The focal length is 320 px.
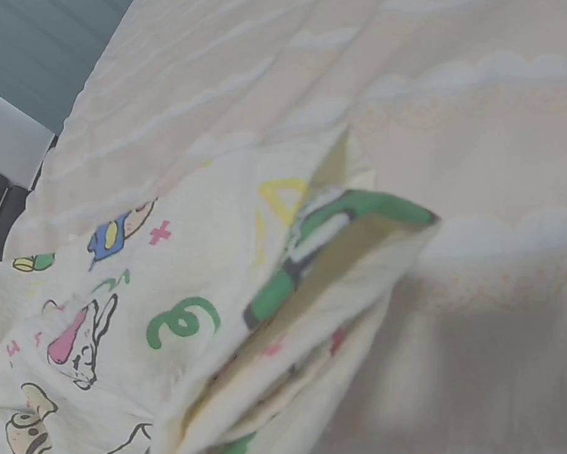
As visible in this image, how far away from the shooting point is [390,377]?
97mm

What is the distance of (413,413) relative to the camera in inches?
3.51

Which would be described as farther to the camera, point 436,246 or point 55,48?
point 55,48

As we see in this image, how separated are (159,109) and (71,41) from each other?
1.64m

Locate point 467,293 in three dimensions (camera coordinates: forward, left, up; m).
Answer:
(0.103, -0.062, -0.020)

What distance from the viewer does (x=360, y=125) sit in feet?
0.51

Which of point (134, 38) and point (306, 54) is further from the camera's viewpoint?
point (134, 38)

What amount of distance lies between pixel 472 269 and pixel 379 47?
13.4 centimetres

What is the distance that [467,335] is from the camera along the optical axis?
97 mm

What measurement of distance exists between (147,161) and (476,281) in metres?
0.23

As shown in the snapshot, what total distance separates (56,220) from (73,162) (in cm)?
9.4

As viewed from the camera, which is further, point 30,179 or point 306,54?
point 30,179

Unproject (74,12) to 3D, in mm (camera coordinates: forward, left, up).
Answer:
(1182, 920, 1092)

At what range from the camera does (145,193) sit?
0.22 m

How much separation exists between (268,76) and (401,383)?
19.3cm

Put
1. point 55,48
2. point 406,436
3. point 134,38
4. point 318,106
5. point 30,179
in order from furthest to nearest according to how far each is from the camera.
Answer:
point 30,179, point 55,48, point 134,38, point 318,106, point 406,436

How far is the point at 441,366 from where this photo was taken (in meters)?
0.09

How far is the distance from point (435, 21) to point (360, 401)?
0.20m

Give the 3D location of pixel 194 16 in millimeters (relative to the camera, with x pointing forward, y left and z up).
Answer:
(361, 96, 270)

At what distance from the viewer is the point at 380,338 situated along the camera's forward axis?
0.343 feet

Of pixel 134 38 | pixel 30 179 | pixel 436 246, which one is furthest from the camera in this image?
pixel 30 179

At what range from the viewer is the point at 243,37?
261 mm

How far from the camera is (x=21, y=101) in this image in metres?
1.45
